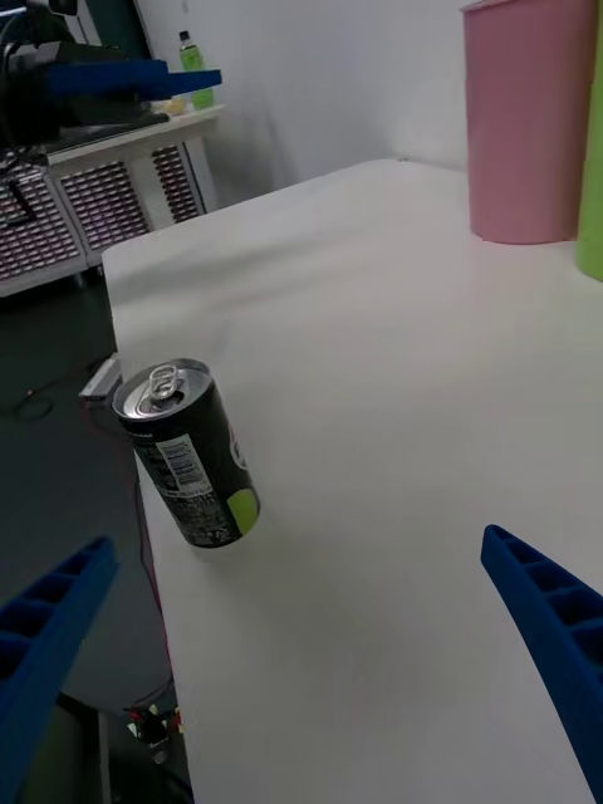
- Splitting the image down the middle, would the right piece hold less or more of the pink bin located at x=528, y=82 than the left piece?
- more
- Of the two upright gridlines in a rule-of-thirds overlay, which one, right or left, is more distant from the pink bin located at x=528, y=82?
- left
